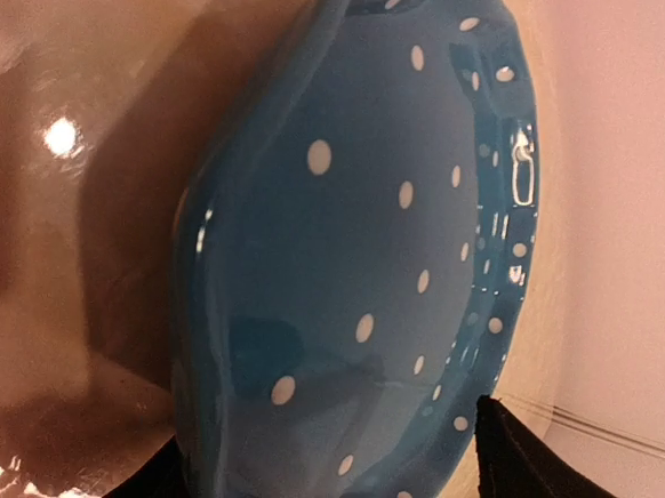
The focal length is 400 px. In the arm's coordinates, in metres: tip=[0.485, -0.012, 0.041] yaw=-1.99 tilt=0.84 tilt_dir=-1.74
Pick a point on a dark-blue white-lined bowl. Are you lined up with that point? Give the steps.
Dark-blue white-lined bowl: at (355, 232)
Going straight down, the gripper lands at: (293, 389)
Offset right in the picture ≈ 0.026 m
Offset up in the picture ≈ 0.041 m
Picture right, in the arm's axes = (cos(yaw), sin(yaw)) = (cos(-1.99), sin(-1.99)) = (-0.407, -0.913)
Picture up, in the arm's axes = (-sin(yaw), cos(yaw)) = (0.913, -0.407)
Move = offset right × picture right + offset up × picture up = 0.026 × (-0.407, -0.913) + 0.041 × (0.913, -0.407) = (0.027, -0.040) m
Goal = tip + move = (0.485, -0.012) + (0.027, -0.040) = (0.512, -0.052) m
Length of the move = √(0.027² + (-0.040)²) = 0.048 m
Lined up (within 0.02 m)? 0.048 ≥ 0.02, so no
